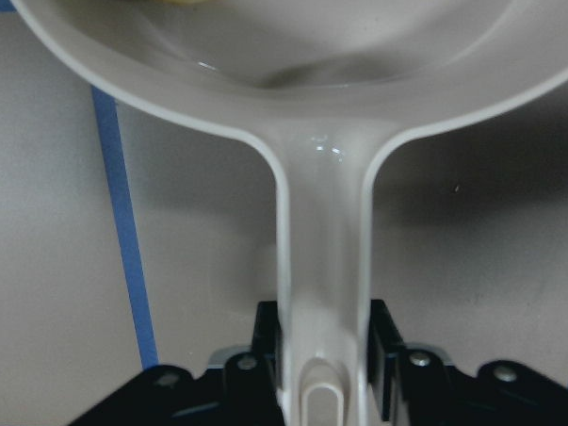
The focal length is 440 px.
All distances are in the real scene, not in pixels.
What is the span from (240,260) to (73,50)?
0.12 metres

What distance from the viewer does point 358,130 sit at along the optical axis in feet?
0.47

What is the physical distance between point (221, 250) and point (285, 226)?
8.2cm

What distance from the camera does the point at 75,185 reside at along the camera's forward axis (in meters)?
0.21

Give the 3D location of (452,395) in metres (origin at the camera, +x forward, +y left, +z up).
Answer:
(0.089, -0.035, -0.037)

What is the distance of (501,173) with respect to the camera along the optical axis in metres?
0.20

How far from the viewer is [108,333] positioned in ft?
0.79

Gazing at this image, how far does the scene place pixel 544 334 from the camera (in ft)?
0.75

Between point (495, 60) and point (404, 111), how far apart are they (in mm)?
50

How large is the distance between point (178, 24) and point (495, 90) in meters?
0.12

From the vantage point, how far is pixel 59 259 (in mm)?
226

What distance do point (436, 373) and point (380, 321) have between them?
3.4 centimetres

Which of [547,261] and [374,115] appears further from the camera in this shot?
[547,261]

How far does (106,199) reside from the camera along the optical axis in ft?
0.70

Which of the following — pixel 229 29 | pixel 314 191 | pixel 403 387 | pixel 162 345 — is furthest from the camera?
pixel 162 345

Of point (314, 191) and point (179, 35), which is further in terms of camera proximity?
point (179, 35)

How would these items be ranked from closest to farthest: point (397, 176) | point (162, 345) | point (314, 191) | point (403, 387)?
point (403, 387)
point (314, 191)
point (397, 176)
point (162, 345)

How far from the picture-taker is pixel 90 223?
0.22 meters

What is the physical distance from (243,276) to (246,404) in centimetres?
13.8

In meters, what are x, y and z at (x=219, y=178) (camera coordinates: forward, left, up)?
(0.207, 0.030, 0.016)

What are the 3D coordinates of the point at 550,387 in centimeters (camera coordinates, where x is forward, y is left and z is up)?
(9.6, -5.9, -3.9)

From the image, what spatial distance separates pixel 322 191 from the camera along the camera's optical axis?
5.87 inches

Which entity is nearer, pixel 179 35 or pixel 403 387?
pixel 403 387
